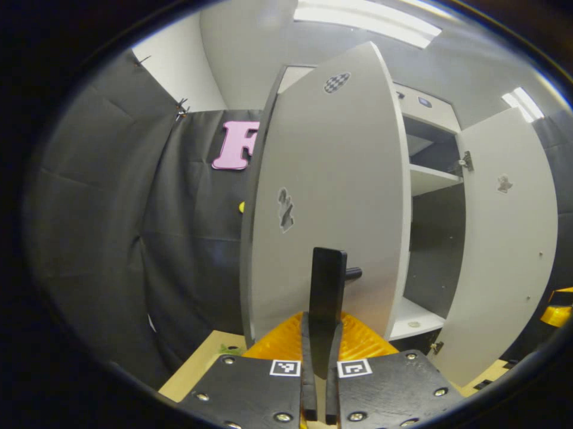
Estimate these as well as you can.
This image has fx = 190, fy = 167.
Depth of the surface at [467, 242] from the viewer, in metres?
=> 0.314 metres
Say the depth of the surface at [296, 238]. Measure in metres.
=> 0.225 metres
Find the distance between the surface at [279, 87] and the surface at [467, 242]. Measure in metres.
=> 0.647 metres
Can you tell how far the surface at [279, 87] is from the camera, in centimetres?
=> 36.9 centimetres
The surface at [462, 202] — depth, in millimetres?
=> 346 millimetres
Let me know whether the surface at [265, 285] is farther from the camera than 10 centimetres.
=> Yes
